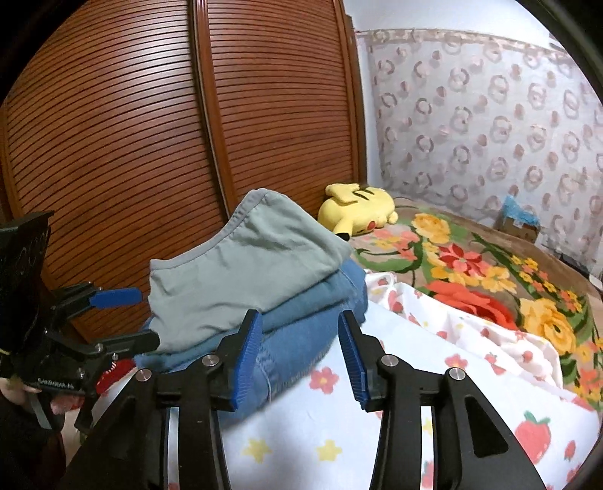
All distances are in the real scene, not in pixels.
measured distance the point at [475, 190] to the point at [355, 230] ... 113.6 centimetres.
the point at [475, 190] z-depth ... 124.6 centimetres.
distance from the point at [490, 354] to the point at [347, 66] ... 152.3 centimetres.
